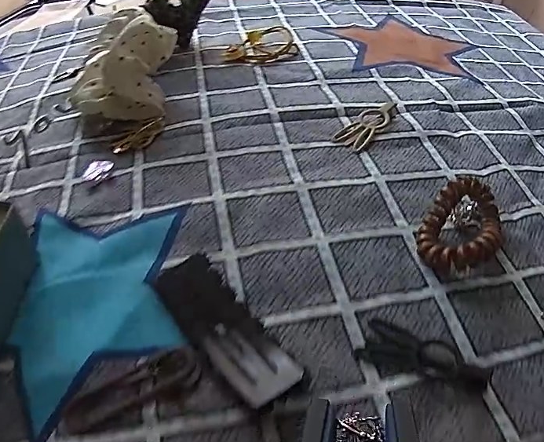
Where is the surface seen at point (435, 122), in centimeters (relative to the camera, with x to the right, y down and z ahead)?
(10.5, -6.7, 30.4)

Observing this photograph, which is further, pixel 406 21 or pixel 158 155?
pixel 406 21

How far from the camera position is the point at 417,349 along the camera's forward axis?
0.18 meters

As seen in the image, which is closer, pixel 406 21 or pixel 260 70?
pixel 260 70

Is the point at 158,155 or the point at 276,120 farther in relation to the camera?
the point at 276,120

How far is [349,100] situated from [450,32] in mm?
202

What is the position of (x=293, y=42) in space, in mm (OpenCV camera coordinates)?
(13, -148, 383)

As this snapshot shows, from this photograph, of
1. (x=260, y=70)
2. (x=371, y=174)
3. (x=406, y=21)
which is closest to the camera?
(x=371, y=174)

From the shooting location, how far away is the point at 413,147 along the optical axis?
0.940 ft

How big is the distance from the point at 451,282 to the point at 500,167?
0.340 ft

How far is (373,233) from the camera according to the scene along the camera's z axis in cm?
23.1

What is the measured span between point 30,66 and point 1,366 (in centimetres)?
32.4

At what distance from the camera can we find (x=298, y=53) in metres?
0.38

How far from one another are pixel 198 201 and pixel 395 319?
0.12 meters

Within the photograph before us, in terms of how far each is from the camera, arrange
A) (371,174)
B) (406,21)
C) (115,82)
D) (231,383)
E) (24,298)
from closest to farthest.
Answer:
(231,383) → (24,298) → (371,174) → (115,82) → (406,21)

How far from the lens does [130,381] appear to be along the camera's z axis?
0.18 metres

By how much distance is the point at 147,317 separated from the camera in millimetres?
197

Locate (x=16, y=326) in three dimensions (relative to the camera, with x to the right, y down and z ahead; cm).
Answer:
(-11.9, 4.3, 19.6)

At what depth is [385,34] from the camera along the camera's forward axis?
421mm

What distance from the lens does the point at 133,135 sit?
0.968ft

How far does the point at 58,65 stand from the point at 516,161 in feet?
1.25

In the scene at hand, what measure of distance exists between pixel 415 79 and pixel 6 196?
29.8 cm

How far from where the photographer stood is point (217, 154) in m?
0.28
